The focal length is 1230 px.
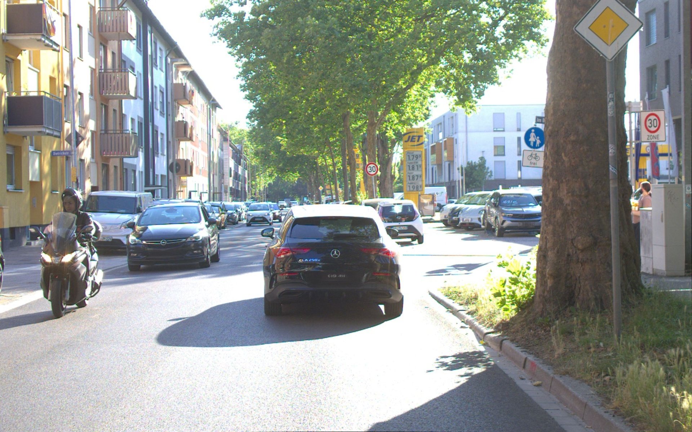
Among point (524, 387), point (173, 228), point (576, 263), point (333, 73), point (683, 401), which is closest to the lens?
point (683, 401)

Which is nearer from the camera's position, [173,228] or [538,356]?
[538,356]

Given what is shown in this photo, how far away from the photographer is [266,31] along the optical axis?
5141 centimetres

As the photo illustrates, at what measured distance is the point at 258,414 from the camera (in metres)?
8.77

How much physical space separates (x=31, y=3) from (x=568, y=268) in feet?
95.4

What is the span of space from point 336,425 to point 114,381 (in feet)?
8.54

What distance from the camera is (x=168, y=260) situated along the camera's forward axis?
26699 mm

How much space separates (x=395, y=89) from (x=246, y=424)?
4129cm

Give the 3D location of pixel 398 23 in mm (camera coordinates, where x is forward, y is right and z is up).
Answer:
(50670, 2242, 7687)

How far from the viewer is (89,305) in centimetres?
1837

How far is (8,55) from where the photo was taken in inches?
1463

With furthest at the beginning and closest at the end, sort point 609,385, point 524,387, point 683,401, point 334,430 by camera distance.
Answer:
point 524,387 → point 609,385 → point 334,430 → point 683,401

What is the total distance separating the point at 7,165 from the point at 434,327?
24771 mm

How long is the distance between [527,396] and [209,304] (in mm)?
8940

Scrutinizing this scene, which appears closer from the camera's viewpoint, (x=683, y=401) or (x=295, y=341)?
(x=683, y=401)

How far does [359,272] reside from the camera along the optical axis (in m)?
14.6

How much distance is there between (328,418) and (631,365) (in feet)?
8.60

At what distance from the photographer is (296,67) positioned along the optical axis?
55397 millimetres

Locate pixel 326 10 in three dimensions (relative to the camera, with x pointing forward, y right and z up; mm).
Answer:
(49595, -695, 8023)

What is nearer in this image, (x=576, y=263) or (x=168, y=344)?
(x=576, y=263)

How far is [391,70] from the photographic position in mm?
47802

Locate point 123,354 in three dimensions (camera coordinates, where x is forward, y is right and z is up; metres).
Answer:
(12.21, -2.18, -1.41)

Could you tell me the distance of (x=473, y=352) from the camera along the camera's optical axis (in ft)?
40.6
